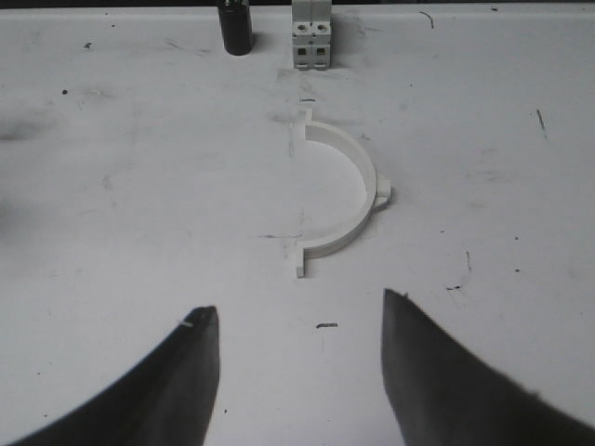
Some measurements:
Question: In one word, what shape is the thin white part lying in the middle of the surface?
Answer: Semicircle

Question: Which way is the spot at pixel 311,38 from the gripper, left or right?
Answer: right

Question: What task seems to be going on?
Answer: Picking up a curved white part

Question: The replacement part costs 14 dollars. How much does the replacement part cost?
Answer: The replacement part costs 14 dollars.

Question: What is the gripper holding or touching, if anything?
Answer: The gripper isn't holding or touching anything.

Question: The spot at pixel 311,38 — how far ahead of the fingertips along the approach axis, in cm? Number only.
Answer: 35.0

